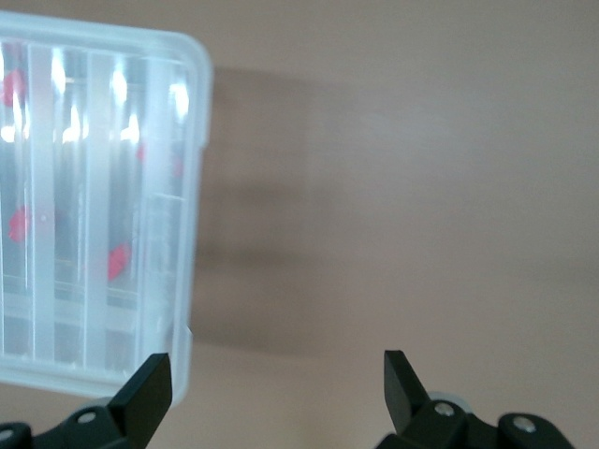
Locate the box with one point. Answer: (192,187)
